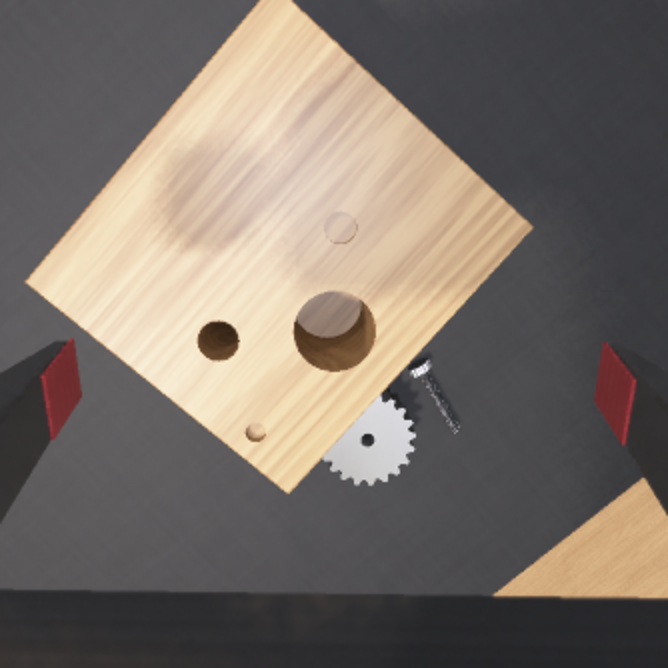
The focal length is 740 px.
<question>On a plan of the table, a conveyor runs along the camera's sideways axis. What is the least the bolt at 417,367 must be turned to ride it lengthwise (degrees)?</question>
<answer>60 deg.</answer>
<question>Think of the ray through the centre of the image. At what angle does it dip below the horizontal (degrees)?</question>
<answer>77 deg.</answer>
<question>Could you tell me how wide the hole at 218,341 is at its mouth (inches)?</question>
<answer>0.5 inches.</answer>
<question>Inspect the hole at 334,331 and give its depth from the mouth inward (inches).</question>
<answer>1.8 inches.</answer>
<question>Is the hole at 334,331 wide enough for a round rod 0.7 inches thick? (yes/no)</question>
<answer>Yes.</answer>
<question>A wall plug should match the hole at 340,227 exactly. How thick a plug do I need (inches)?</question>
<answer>0.4 inches.</answer>
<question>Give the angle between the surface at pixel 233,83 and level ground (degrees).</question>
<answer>0 deg.</answer>
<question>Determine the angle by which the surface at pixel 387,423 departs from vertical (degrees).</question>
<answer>90 deg.</answer>
